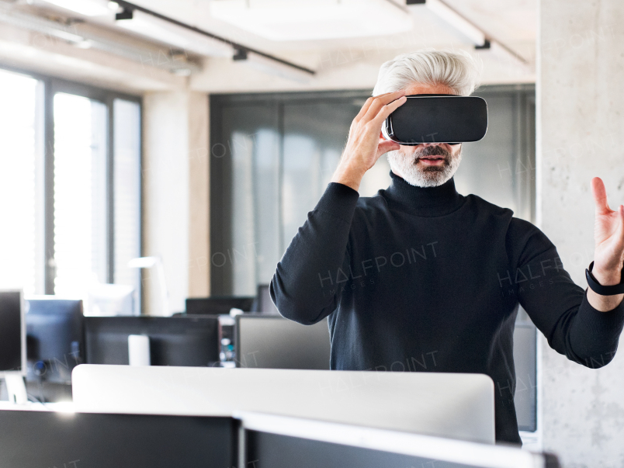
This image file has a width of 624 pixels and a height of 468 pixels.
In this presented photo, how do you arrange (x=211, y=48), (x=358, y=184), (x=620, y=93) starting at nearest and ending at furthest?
(x=358, y=184)
(x=620, y=93)
(x=211, y=48)

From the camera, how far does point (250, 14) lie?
15.8 feet

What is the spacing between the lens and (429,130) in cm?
149

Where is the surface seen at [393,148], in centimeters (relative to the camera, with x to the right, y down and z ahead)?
(14, -15, 158)

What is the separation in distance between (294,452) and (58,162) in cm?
611

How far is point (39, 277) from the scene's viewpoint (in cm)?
653

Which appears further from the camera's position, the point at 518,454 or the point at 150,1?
the point at 150,1

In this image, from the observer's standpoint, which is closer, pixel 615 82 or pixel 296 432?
pixel 296 432

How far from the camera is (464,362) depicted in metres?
1.59

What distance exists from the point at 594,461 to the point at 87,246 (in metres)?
5.23

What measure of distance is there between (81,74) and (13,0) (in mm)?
1316

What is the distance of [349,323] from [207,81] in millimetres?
6384

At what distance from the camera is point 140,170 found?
7.75 m

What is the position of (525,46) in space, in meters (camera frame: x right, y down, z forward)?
(1.68, -1.48, 7.05)

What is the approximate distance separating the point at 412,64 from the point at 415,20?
4780 mm

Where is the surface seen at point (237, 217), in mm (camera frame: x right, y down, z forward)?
(-663, -146, 8016)

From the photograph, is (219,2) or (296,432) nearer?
(296,432)

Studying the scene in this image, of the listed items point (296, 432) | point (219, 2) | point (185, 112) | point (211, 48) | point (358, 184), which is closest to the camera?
point (296, 432)

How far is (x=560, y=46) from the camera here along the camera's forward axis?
2.70 m

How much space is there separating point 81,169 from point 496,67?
340 cm

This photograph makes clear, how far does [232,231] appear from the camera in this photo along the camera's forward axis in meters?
8.01

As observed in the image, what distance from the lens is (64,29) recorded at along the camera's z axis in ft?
18.1

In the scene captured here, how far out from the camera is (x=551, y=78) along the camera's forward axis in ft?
8.87
